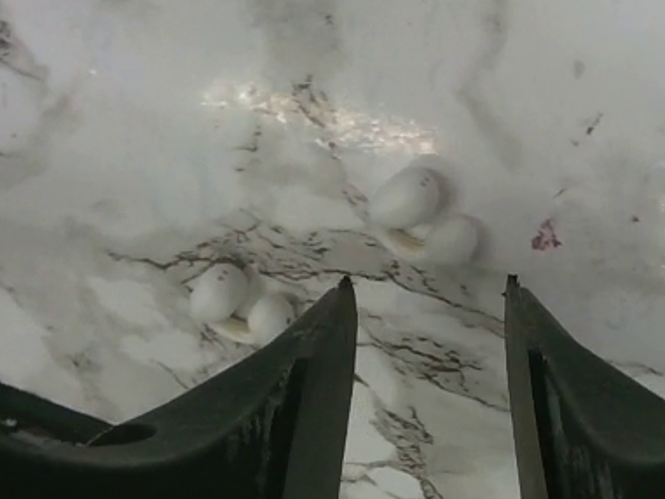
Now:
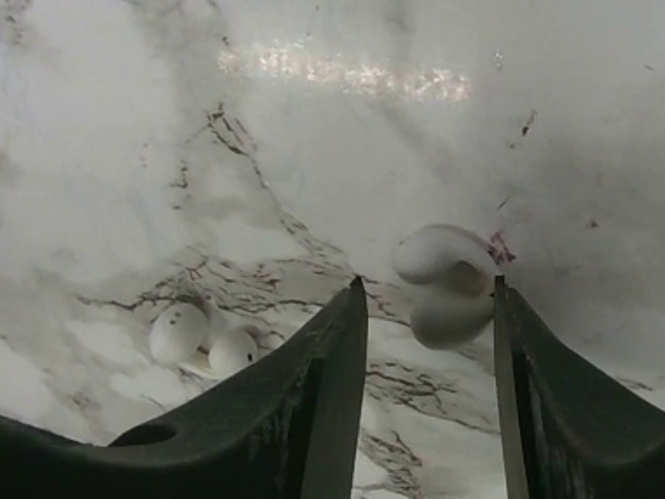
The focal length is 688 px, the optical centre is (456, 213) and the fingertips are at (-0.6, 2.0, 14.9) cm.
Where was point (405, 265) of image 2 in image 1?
[455, 244]
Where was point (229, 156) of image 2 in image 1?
[306, 125]
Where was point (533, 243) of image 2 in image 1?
[578, 232]
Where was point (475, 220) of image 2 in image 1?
[530, 207]
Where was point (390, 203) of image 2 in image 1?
[454, 184]
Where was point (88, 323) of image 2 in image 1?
[111, 280]
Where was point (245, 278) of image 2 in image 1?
[294, 245]
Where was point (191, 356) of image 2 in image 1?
[225, 319]
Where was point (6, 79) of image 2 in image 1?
[90, 27]
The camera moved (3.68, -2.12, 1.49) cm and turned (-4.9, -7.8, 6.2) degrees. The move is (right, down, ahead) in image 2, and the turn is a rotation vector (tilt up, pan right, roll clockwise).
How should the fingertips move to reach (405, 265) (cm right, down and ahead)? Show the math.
Match in image 1: (455, 244)
Lens distortion: small
With the camera's turn undone = (455, 244) rotated by (4.9, 7.8, -6.2) degrees = (549, 180)
Disparity in x = 549 - 405 = 144 px
Pixels from centre = 549 - 456 = 93 px
Depth = (focal length · move right - pixels from centre · move ahead) / disparity = (688 · 3.68 - 93 · 1.49) / 144 = (2531.84 - 138.57) / 144 = 2393.27 / 144 = 16.6 cm
Right of the camera = (x - centre x) · depth / focal length = (405 - 456) · 16.6 / 688 = -1.2 cm
Down from the camera = (y - centre y) · depth / focal length = (265 - 213) · 16.6 / 688 = 1.3 cm
From the fingertips = (right, down, depth) - fingertips = (-1.2, 1.3, 16.6) - (-0.6, 2.0, 14.9) = (-0.6, -0.7, 1.7) cm
Between the fingers? no
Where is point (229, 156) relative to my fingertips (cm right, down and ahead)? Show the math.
Match in image 1: (306, 125)
Lens distortion: small
With the camera's turn undone = (306, 125) rotated by (4.9, 7.8, -6.2) degrees = (389, 79)
Disparity in x = 389 - 229 = 160 px
Pixels from centre = 389 - 456 = -67 px
Depth = (focal length · move right - pixels from centre · move ahead) / disparity = (688 · 3.68 - (-67) · 1.49) / 160 = (2531.84 - (-99.83)) / 160 = 2631.67 / 160 = 16.4 cm
Right of the camera = (x - centre x) · depth / focal length = (229 - 456) · 16.4 / 688 = -5.4 cm
Down from the camera = (y - centre y) · depth / focal length = (156 - 213) · 16.4 / 688 = -1.4 cm
From the fingertips = (right, down, depth) - fingertips = (-5.4, -1.4, 16.4) - (-0.6, 2.0, 14.9) = (-4.8, -3.4, 1.5) cm
Between the fingers? no
